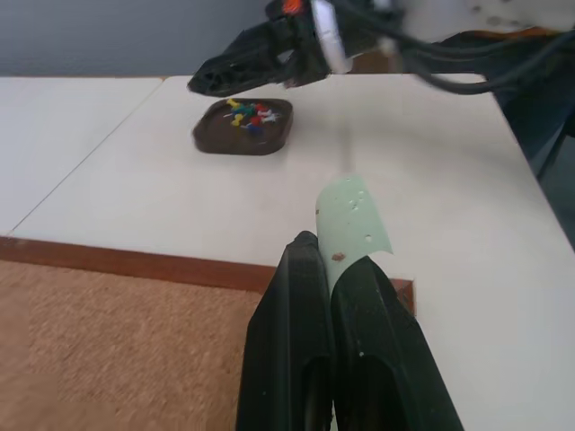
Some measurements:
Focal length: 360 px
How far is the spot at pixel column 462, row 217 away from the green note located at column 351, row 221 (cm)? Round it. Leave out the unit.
20
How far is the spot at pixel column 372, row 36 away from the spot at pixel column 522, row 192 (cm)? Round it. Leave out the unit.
16
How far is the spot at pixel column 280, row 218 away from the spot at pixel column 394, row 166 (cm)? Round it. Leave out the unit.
11
